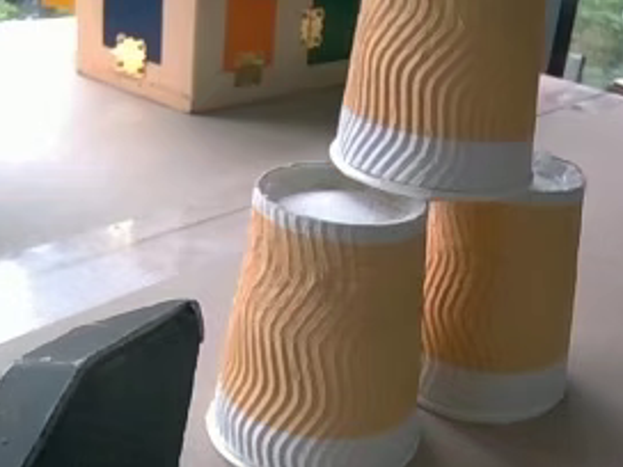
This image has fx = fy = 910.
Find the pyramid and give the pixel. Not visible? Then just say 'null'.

[401, 179]

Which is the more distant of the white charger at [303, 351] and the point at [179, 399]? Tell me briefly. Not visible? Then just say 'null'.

null

